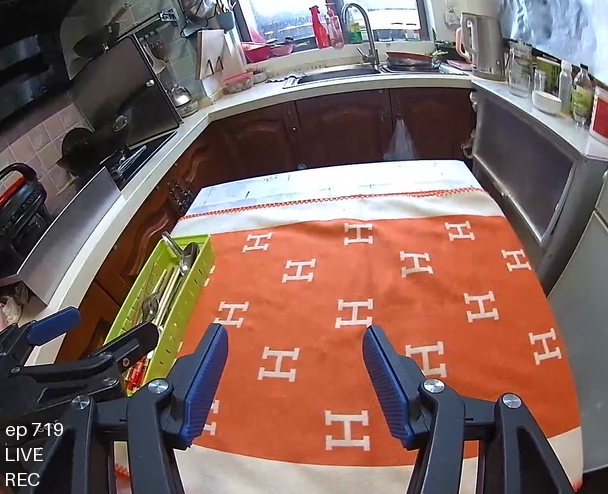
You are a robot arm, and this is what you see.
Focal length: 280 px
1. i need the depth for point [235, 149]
About 1.130 m.
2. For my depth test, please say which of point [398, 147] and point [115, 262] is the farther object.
Point [398, 147].
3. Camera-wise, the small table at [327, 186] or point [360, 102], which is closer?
The small table at [327, 186].
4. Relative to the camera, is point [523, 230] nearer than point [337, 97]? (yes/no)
Yes.
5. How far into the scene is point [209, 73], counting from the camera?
About 1.076 m.
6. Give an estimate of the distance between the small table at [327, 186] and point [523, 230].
About 0.663 m.
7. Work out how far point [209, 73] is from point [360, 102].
About 0.706 m.
